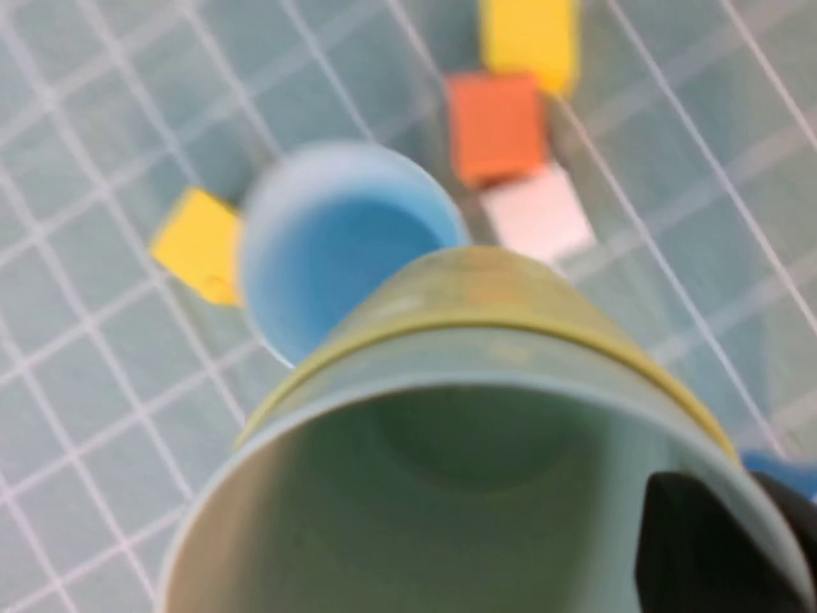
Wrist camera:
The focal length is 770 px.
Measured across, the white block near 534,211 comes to 3.5 centimetres.
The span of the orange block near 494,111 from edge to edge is 3.7 centimetres.
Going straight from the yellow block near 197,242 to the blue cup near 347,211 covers 6.4 centimetres.
